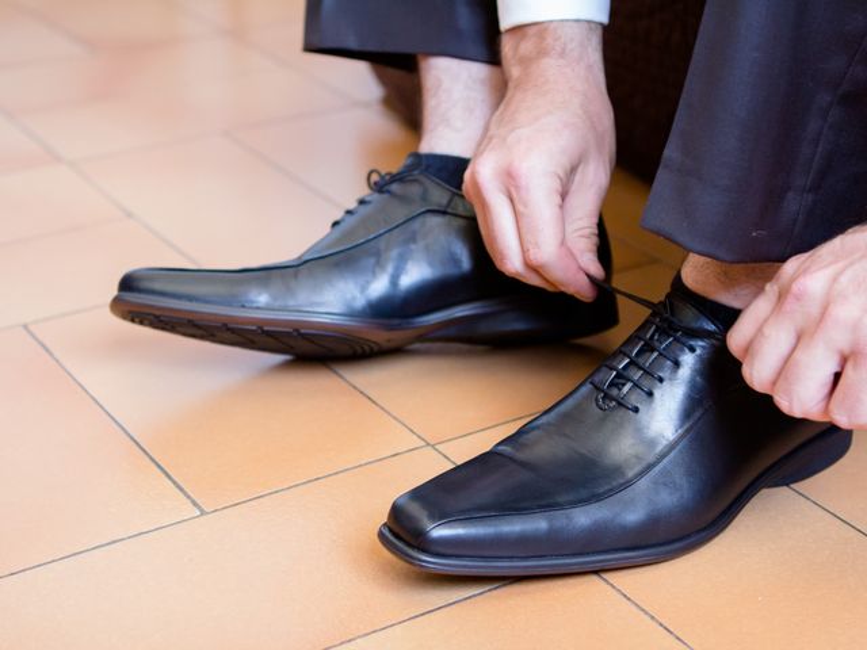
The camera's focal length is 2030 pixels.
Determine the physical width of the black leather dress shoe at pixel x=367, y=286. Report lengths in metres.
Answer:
0.10 m
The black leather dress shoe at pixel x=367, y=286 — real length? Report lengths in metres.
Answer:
0.30 m
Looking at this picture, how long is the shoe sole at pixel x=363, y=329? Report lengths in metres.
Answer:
0.30 m
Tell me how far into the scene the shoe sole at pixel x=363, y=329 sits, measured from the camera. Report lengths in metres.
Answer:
1.21 m
